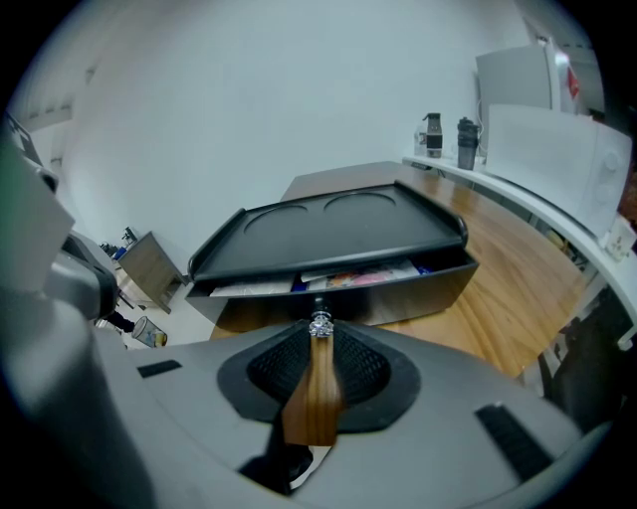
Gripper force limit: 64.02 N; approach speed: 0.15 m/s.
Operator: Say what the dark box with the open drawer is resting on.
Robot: A wooden table
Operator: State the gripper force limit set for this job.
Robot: The gripper force limit is 64.02 N.
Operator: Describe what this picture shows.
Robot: A fisheye view past a grey gripper shows a dark box with a partly open drawer on a wooden table, with a white shelf holding bottles and a white appliance against a pale wall.
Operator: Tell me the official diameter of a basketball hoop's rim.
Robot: A standard basketball rim is 18 inches, or about 46 cm, in diameter.
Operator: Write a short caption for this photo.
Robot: Gripper facing an open black drawer
Operator: Please give distance of the point at x=389, y=174 from the point at x=425, y=282. Report lengths in cm.
Robot: 57.8
